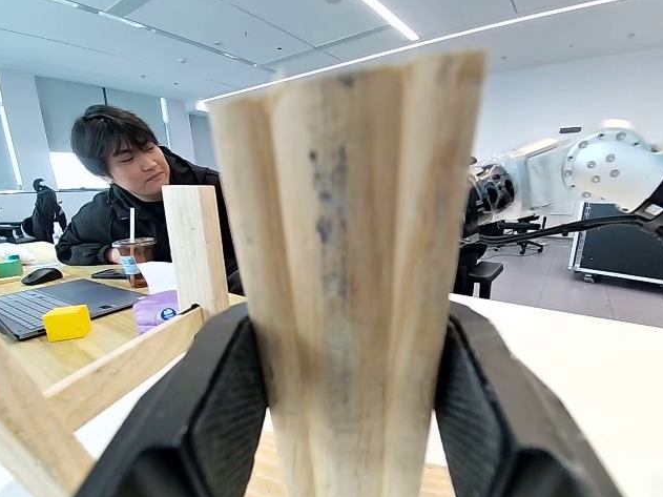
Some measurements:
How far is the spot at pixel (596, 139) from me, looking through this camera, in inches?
10 in

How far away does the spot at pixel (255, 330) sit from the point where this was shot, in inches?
3 in

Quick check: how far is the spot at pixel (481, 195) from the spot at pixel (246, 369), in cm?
27 cm

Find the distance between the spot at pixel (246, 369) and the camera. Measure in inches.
3 in

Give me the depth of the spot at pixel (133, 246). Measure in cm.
84 cm

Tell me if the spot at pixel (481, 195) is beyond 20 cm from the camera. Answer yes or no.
yes

